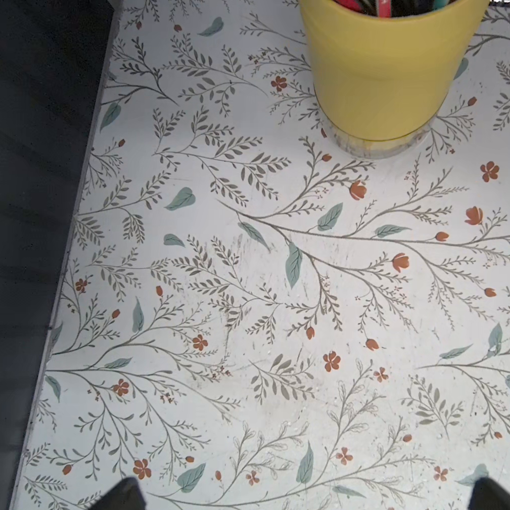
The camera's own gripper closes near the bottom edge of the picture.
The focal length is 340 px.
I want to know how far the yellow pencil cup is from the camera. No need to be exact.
About 186 millimeters.
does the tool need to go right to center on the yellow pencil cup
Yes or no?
Yes.
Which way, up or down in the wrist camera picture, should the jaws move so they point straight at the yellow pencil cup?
Up.
